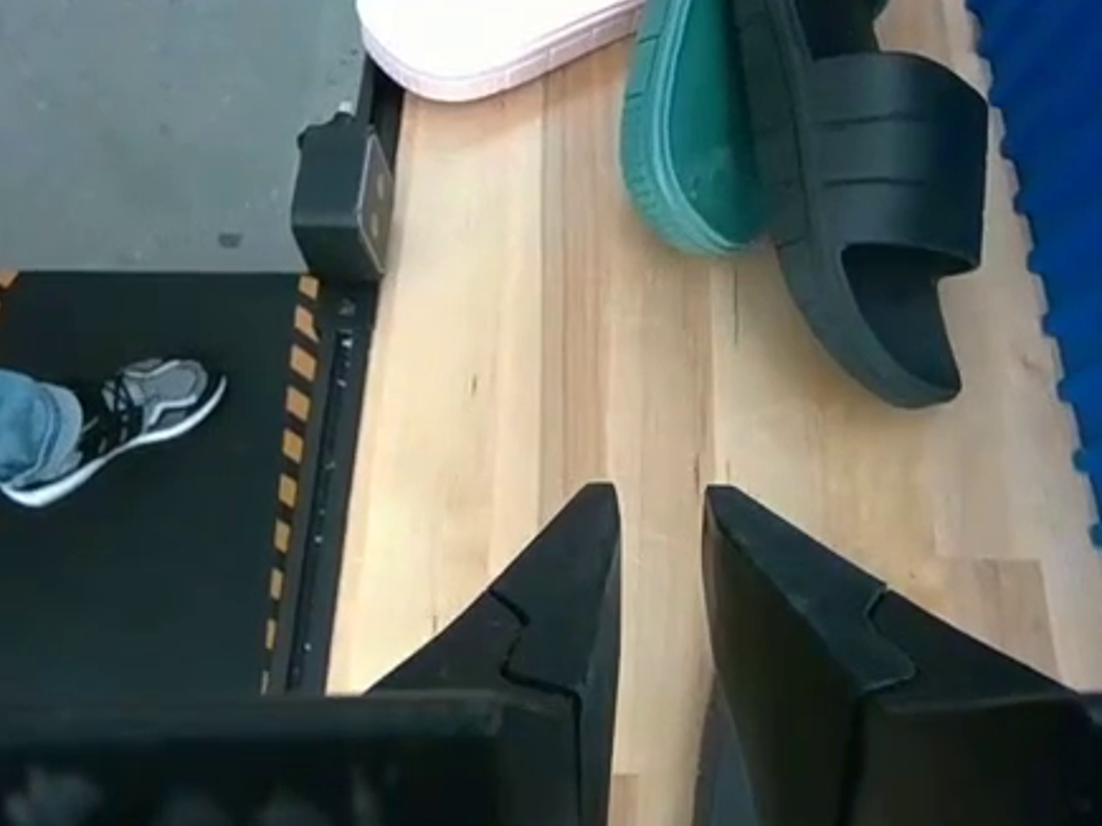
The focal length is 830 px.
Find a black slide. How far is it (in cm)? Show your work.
Location: (867, 117)
Opposite edges: (767, 177), (984, 142)
Span in the image = √((984 − 767)² + (177 − 142)²) = 220 px
True span ≈ 8.0 cm
Depth = focal length × true span / span in the image = 830 × 8.0 / 220 = 30.2 cm
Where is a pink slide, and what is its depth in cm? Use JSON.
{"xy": [490, 3], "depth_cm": 36.4}
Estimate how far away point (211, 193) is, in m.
1.25
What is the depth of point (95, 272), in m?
1.18
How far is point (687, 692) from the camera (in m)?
0.30
